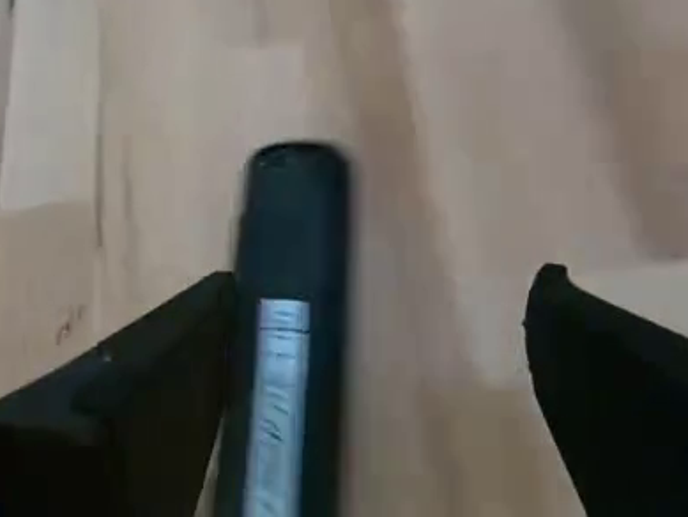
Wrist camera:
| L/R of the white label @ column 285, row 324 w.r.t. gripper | Left. |
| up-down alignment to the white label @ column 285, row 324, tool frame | Down 0.042 m. |
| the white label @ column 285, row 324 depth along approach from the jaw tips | 0.054 m. |
